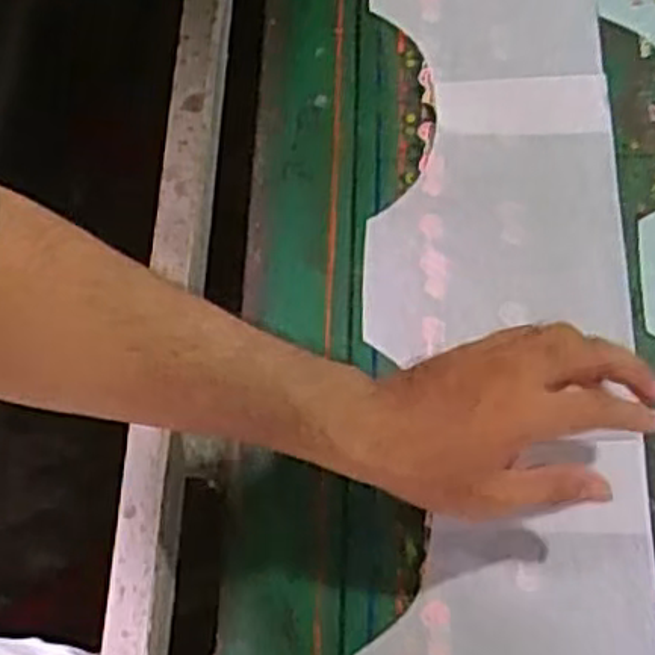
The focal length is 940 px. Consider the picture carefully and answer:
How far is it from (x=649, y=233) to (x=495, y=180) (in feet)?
0.358

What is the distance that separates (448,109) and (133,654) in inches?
16.55

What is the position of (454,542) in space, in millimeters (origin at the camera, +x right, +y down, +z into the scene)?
(74, 125, 543)

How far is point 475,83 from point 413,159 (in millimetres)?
77

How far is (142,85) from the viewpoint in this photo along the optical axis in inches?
61.18

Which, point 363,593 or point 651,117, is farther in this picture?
point 651,117

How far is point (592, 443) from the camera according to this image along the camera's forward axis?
0.563 metres

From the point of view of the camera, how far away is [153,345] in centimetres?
43.2

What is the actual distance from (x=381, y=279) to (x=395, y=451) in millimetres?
170

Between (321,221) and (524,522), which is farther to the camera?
(321,221)

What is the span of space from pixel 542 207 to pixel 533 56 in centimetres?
12.8

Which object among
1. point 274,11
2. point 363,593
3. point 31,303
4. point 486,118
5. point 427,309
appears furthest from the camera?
point 274,11

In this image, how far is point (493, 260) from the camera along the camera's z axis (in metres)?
0.618

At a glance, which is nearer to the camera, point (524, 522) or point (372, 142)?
point (524, 522)

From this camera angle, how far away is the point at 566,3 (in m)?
0.701

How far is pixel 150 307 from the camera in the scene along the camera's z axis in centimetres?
43.3

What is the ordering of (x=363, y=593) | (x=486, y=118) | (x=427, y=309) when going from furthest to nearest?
(x=486, y=118) > (x=427, y=309) > (x=363, y=593)

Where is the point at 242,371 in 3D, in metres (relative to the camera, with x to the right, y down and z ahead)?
(-0.040, 0.021, 0.455)

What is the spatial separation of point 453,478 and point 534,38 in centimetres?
36.9

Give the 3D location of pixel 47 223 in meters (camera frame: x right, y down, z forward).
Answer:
(-0.119, -0.044, 0.409)

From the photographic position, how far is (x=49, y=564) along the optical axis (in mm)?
1481

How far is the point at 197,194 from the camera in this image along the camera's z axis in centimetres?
68.5

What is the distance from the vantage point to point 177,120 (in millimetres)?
712
